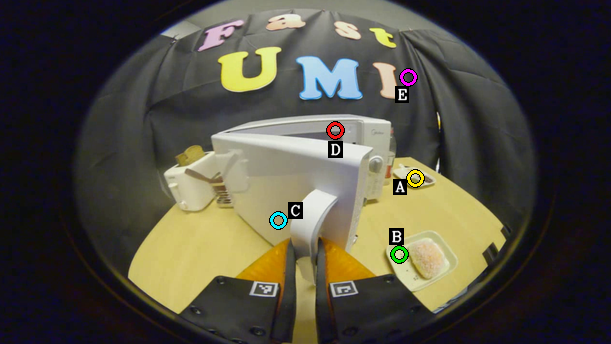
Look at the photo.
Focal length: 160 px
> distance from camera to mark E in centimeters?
About 69.1cm.
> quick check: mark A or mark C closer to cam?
Mark C.
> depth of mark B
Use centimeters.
About 25.1cm.
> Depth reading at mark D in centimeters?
About 33.8cm.
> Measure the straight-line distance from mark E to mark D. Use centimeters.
About 98.2cm.
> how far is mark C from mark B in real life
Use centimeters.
About 28.7cm.
